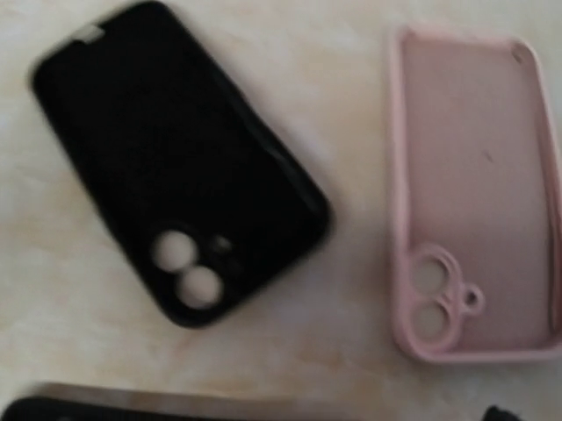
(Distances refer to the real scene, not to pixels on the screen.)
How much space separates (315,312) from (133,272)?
0.074 metres

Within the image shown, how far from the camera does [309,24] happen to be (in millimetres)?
209

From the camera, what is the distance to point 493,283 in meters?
0.168

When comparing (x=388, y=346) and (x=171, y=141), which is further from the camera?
(x=171, y=141)

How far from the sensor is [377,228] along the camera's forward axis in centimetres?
17.8

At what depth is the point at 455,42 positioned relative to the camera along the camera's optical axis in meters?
0.202

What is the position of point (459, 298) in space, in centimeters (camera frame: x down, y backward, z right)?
(3.4, -16.6, 7.1)

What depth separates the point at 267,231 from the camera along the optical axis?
0.173 metres

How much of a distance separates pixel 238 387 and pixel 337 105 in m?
0.125

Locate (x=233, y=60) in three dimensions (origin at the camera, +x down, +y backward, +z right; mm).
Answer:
(-70, -203, -20)

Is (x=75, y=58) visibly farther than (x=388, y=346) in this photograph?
Yes

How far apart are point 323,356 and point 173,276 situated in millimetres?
66

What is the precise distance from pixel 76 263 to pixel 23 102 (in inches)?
3.51

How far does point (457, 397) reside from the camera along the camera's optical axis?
0.158 meters

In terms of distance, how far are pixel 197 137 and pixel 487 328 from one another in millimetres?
141

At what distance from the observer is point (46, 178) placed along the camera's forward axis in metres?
0.187

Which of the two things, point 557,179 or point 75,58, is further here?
point 75,58

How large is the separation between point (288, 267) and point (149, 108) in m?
0.092

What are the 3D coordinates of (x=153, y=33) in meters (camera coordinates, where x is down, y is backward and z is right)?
(-0.084, -0.199, -0.058)

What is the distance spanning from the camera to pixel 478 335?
0.162 meters

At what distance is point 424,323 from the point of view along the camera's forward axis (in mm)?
165
